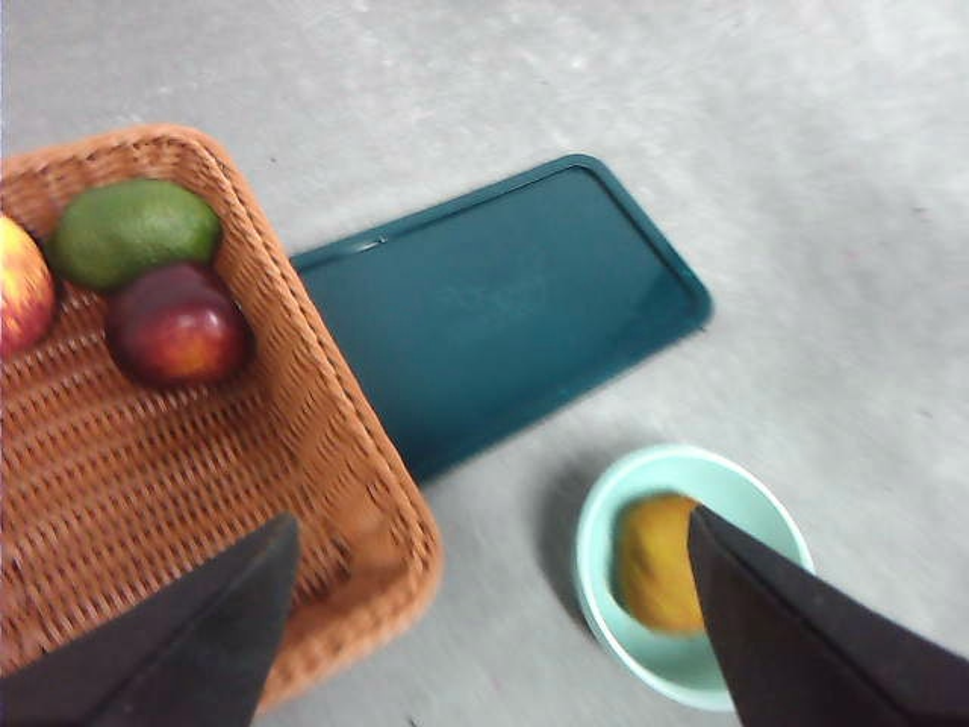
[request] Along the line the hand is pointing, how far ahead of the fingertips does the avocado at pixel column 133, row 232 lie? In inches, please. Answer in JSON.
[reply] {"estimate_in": 9.3}
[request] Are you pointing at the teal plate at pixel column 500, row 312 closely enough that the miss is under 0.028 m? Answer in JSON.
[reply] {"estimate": false}
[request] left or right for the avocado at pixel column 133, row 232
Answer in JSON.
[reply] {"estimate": "left"}
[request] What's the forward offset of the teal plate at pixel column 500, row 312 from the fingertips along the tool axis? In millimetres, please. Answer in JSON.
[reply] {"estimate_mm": 314}
